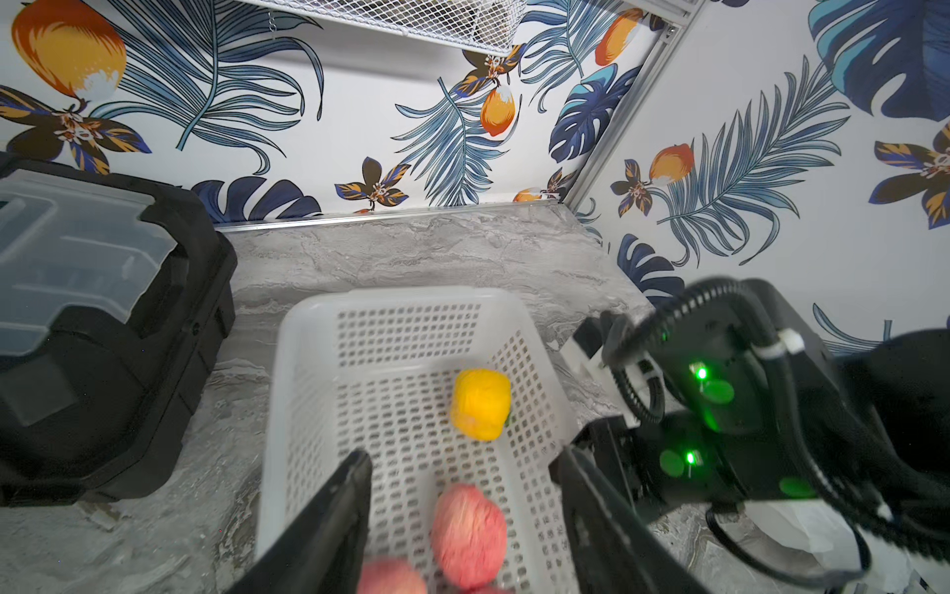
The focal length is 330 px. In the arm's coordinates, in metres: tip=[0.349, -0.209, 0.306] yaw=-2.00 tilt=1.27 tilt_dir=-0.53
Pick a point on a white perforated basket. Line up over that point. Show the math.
White perforated basket: at (374, 349)
Where the gripper would land: (370, 575)
Gap right in the image ≈ -0.033 m
Gap up in the image ≈ 0.185 m
Image right, in the arm's axes = (cos(yaw), sin(yaw)) = (cos(-2.00), sin(-2.00)) = (-0.416, -0.909)
Image up, in the arm's axes = (-sin(yaw), cos(yaw)) = (0.909, -0.416)
Move = gap right × image right + gap up × image up = -0.033 × (-0.416, -0.909) + 0.185 × (0.909, -0.416) = (0.182, -0.047) m
Goal = tip + move = (0.349, -0.209) + (0.182, -0.047) = (0.531, -0.256) m
Length of the move = √(0.182² + (-0.047)²) = 0.188 m
Lined up before moving (within 0.02 m)? 0.188 ≥ 0.02, so no
